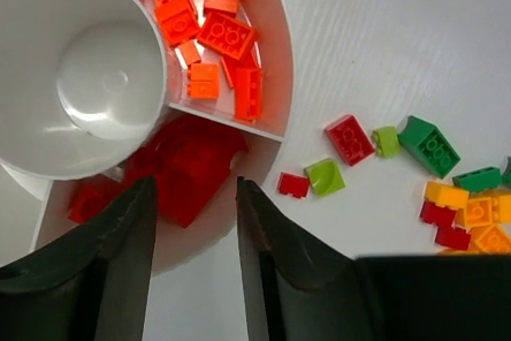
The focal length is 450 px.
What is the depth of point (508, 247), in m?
0.253
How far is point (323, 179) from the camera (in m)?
0.245
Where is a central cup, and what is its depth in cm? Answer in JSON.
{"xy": [61, 66], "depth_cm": 21.4}
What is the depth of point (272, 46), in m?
0.186
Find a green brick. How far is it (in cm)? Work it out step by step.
Location: (323, 173)
Edges: (319, 162), (332, 193)
Apparent size = √((332 - 319)² + (193 - 162)²) = 34 px
True size ≈ 1.8 cm
Depth = focal length × true size / apparent size = 450 × 1.8 / 34 = 23.8 cm
